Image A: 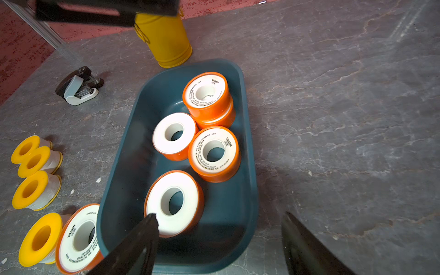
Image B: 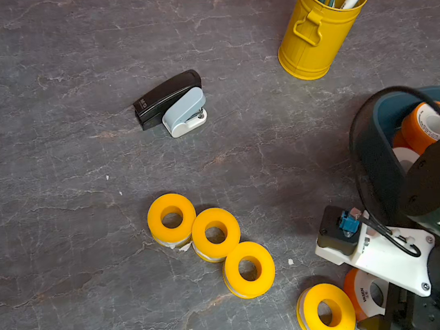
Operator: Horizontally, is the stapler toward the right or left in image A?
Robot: left
